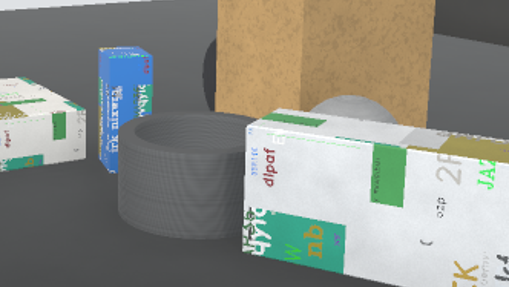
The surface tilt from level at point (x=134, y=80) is 90°.
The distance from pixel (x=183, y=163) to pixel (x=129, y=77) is 120 millimetres.
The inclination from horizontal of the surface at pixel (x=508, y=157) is 1°.
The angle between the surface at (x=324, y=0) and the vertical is 0°.
